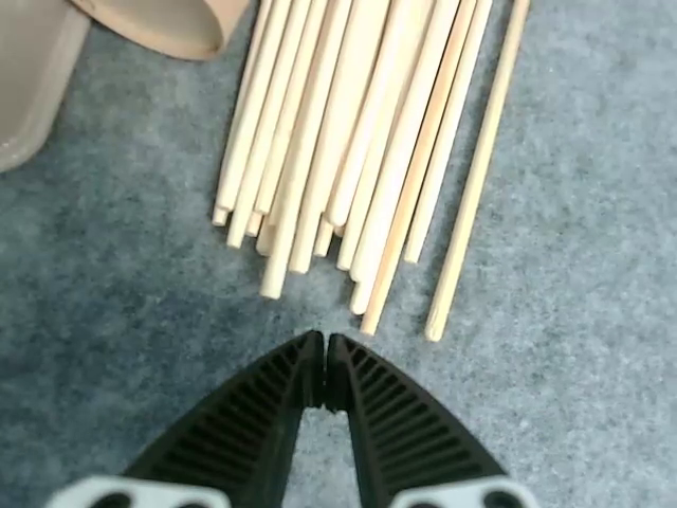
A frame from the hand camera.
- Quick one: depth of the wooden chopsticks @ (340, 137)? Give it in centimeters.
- 15.0 cm
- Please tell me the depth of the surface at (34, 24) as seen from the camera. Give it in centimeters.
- 15.1 cm
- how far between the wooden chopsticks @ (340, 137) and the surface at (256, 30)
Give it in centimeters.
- 5.0 cm
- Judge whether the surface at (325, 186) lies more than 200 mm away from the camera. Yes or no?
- No
